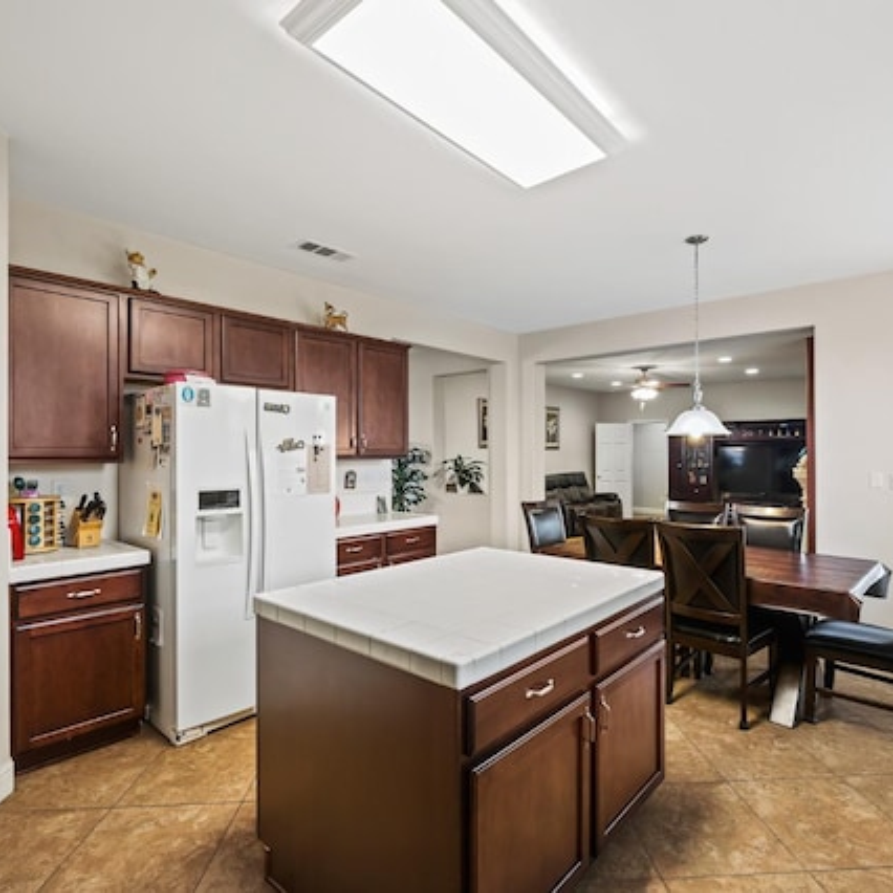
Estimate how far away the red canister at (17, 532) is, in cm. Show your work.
Edge pixels: (10, 503), (16, 561)
Actual span: about 26.0 cm
Span in the image = sqrt((16 - 10)^2 + (561 - 503)^2) = 58 px
Focal length: about 570 px
Distance from the camera = focal length * actual span / span in the image = 570 * 26.0 / 58 = 255.5 cm
